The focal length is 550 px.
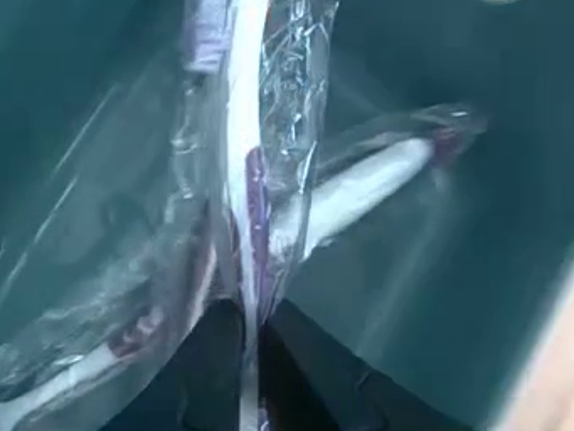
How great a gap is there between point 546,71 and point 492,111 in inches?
0.77

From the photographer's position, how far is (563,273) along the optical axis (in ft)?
0.458

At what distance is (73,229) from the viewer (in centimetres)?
15.0

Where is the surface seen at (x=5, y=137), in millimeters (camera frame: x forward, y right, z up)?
(123, -67, 19)

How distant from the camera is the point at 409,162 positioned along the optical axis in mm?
169

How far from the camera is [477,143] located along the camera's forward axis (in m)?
0.171

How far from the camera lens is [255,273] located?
0.097 m

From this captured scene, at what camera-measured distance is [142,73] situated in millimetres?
158

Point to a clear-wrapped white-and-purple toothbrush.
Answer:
[258,132]

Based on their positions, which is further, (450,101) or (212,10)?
(450,101)

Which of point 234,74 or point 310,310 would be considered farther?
point 310,310

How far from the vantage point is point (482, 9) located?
140 millimetres

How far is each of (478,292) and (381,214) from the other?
0.036 meters

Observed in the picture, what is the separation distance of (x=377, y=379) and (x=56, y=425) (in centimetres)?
10.6

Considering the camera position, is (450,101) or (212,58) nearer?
(212,58)

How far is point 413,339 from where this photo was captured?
16.7cm

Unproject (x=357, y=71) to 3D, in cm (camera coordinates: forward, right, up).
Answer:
(17.4, 2.1, 4.4)

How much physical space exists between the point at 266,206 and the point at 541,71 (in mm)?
85
